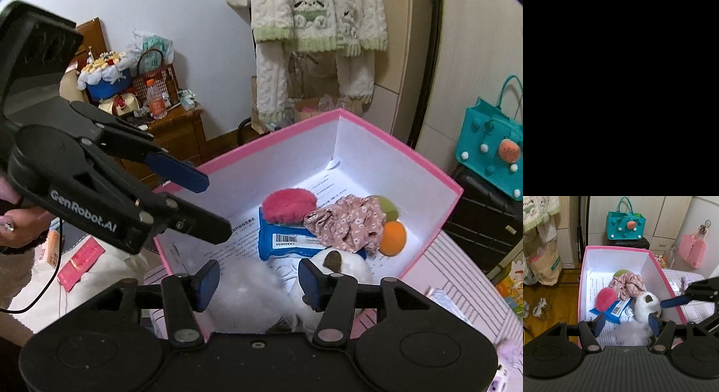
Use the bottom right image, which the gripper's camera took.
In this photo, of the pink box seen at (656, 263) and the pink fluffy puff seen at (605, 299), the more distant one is the pink box.
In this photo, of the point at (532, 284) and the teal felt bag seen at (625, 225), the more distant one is the point at (532, 284).
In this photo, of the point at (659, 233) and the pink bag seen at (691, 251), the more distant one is the point at (659, 233).
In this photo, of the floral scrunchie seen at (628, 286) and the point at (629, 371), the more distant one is the floral scrunchie seen at (628, 286).
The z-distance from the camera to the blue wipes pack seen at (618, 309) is 27.6 cm.
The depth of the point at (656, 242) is 112.2 cm.
